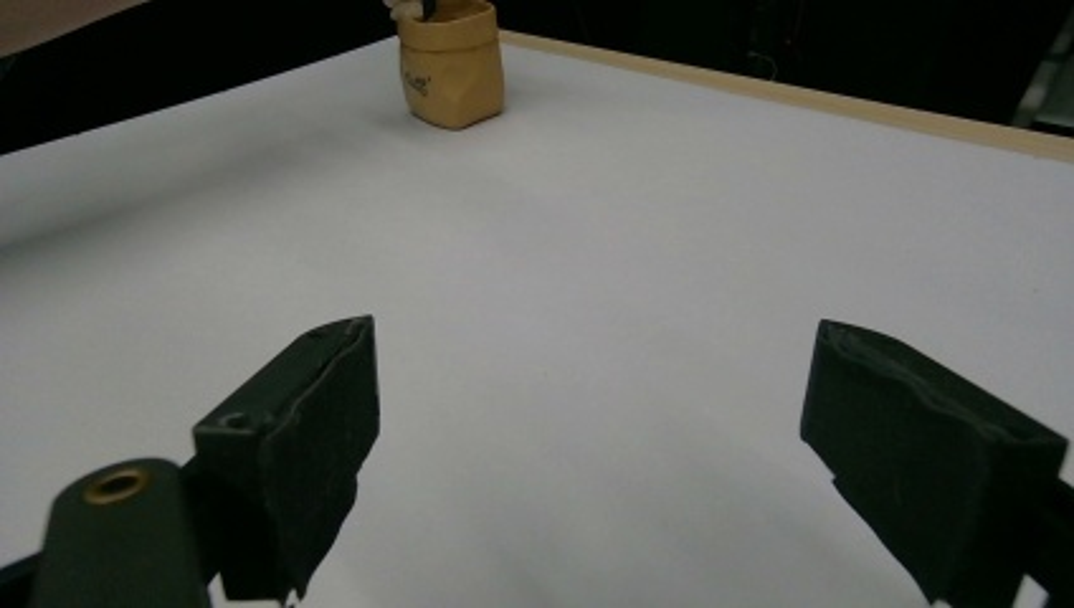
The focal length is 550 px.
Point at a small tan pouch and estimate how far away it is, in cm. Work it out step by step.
Position in the image: (449, 44)
Edges: (400, 67), (499, 61)
Span in pixels = √((499 - 400)² + (67 - 61)²) = 99 px
Actual span ≈ 7.5 cm
Depth = focal length × actual span / span in pixels = 550 × 7.5 / 99 = 41.7 cm
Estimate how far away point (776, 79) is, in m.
1.607
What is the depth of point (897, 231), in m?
0.275
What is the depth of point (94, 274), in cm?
31.5
